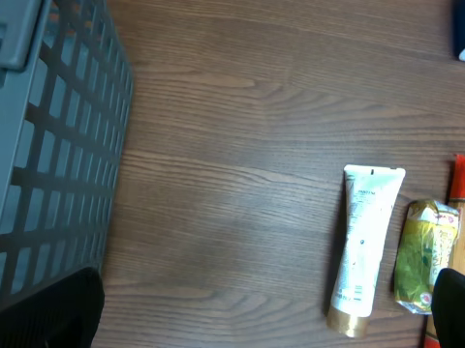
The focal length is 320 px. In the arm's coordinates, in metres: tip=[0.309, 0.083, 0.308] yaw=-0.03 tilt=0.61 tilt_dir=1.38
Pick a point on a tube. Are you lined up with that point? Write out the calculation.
Tube: pixel (372, 182)
Spot straight below the gripper: (234, 235)
Offset right in the picture ≈ 0.171 m
Offset up in the picture ≈ 0.068 m
Picture right, in the arm's axes = (cos(yaw), sin(yaw)) = (cos(-0.03), sin(-0.03)) = (1.000, -0.030)
Picture up, in the arm's axes = (-sin(yaw), cos(yaw)) = (0.030, 1.000)
Move = offset right × picture right + offset up × picture up = 0.171 × (1.000, -0.030) + 0.068 × (0.030, 1.000) = (0.173, 0.063) m
Target = tip + move = (0.309, 0.083) + (0.173, 0.063) = (0.482, 0.146) m
Length of the move = √(0.173² + 0.063²) = 0.184 m
Lined up (within 0.02 m)? 0.184 ≥ 0.02, so no
